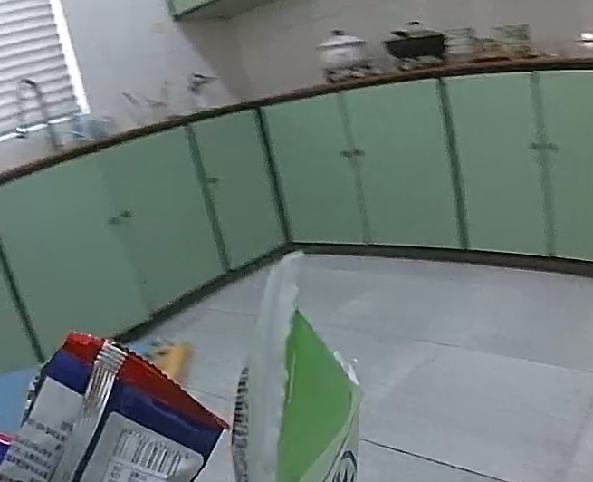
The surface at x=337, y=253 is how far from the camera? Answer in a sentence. The surface at x=337, y=253 lies at roughly 2.61m from the camera.
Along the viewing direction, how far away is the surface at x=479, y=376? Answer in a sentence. Along the camera's viewing axis, the surface at x=479, y=376 is 1.35m out.
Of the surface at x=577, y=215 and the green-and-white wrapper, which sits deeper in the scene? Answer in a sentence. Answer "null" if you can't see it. Checking the surface at x=577, y=215 against the green-and-white wrapper, the farther from the camera turns out to be the surface at x=577, y=215.
